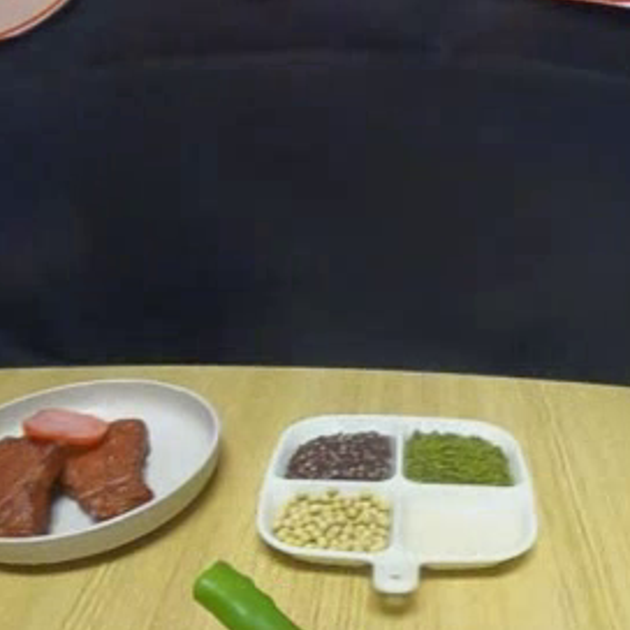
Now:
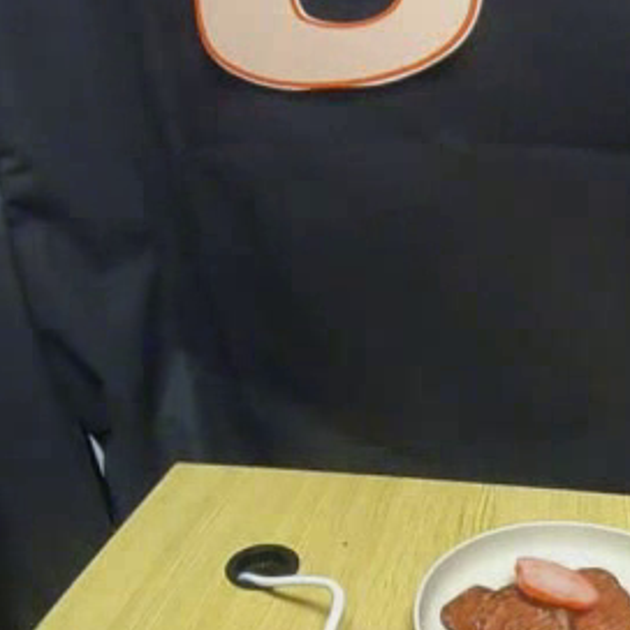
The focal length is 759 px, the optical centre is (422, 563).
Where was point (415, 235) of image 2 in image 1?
[50, 156]
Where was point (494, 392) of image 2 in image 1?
[127, 291]
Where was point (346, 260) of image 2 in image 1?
[0, 187]
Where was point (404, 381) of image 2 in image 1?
[53, 290]
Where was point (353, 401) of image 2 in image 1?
[17, 315]
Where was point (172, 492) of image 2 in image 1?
out of view
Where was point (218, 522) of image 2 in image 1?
out of view
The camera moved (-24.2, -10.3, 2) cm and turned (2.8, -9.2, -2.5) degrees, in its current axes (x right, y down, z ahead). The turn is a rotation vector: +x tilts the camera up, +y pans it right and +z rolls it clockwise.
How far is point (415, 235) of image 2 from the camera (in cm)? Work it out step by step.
In image 1: (50, 156)
Lens distortion: too large to triangulate
Depth ≈ 63.5 cm
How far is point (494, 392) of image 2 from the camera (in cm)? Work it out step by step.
In image 1: (127, 291)
Lens distortion: too large to triangulate
Depth ≈ 72.1 cm
